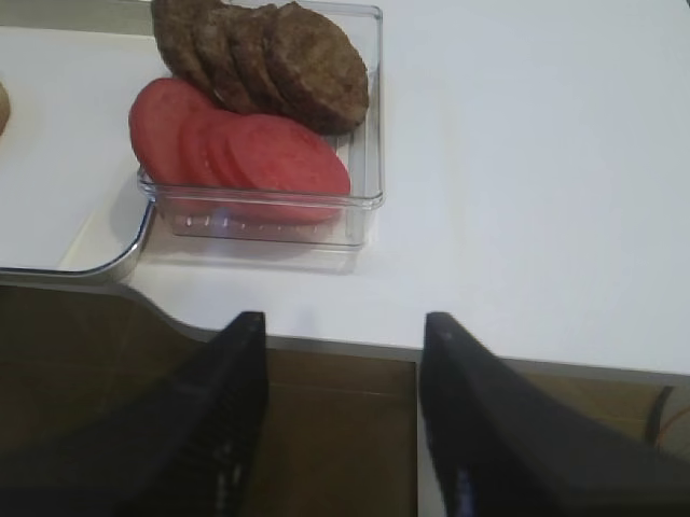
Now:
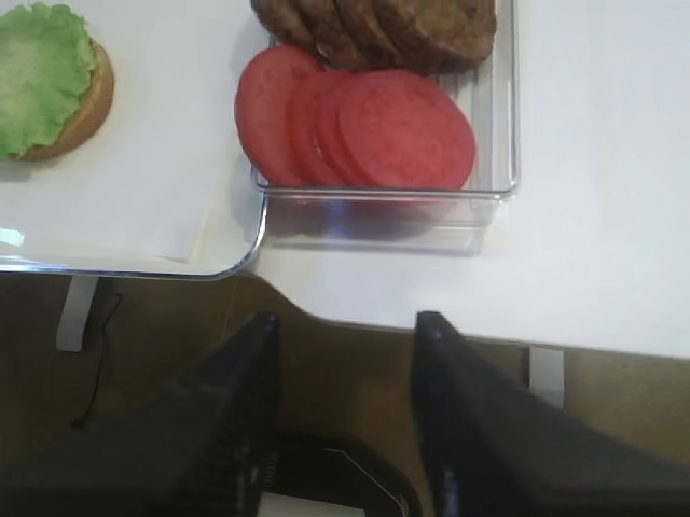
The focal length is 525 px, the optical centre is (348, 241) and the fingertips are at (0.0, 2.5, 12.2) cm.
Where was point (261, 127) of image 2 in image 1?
[154, 135]
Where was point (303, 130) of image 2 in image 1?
[194, 146]
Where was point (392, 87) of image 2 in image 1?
[279, 128]
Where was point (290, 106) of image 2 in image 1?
[183, 127]
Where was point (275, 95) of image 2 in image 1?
[170, 115]
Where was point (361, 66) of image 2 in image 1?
[252, 110]
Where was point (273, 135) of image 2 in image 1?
[164, 145]
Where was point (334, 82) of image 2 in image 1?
[226, 117]
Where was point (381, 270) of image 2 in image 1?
[260, 285]
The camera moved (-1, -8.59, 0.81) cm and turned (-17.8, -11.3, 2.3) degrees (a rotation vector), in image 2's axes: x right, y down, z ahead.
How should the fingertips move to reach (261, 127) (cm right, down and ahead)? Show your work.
Same point in image 1: (154, 135)
Lens distortion: small
Corrected for the turn = (154, 135) rotated by (17.8, 11.3, -2.3) degrees = (243, -34)
Parallax in y = -34 - 127 = -161 px
Pixels from centre = -34 - 241 = -275 px
Depth = (focal length * move down - pixels from centre * move ahead) / parallax = (525 * (-8.59) - (-275) * 0.81) / (-161) = (-4509.75 - (-222.75)) / (-161) = -4287 / (-161) = 26.6 cm
Right of the camera = (x - centre x) * depth / focal length = (261 - 348) * 26.6 / 525 = -4.4 cm
Down from the camera = (y - centre y) * depth / focal length = (127 - 241) * 26.6 / 525 = -5.8 cm
From the fingertips = (right, down, depth) - fingertips = (-4.4, -5.8, 26.6) - (0.0, 2.5, 12.2) = (-4.4, -8.3, 14.4) cm
Between the fingers? no
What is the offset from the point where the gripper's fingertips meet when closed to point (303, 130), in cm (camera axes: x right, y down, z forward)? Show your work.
Same point in image 1: (194, 146)
Lens distortion: small
Corrected for the turn = (194, 146) rotated by (17.8, 11.3, -2.3) degrees = (284, -26)
Parallax in y = -26 - 130 = -156 px
Pixels from centre = -26 - 241 = -267 px
Depth = (focal length * move down - pixels from centre * move ahead) / parallax = (525 * (-8.59) - (-267) * 0.81) / (-156) = (-4509.75 - (-216.27)) / (-156) = -4293.48 / (-156) = 27.5 cm
Right of the camera = (x - centre x) * depth / focal length = (303 - 348) * 27.5 / 525 = -2.4 cm
Down from the camera = (y - centre y) * depth / focal length = (130 - 241) * 27.5 / 525 = -5.8 cm
From the fingertips = (right, down, depth) - fingertips = (-2.4, -5.8, 27.5) - (0.0, 2.5, 12.2) = (-2.4, -8.3, 15.3) cm
Between the fingers? no
